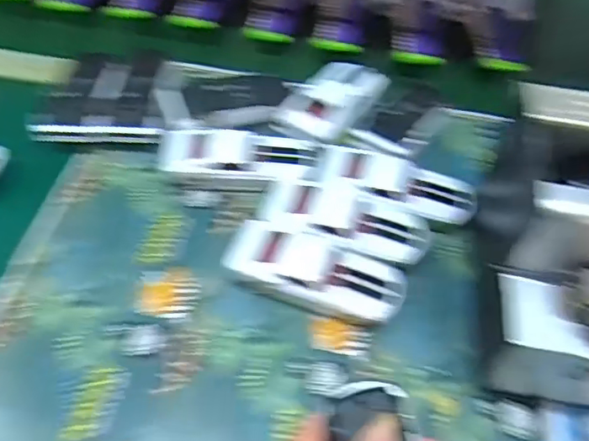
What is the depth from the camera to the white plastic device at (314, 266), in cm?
43.9
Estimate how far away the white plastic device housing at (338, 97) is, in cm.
56.2
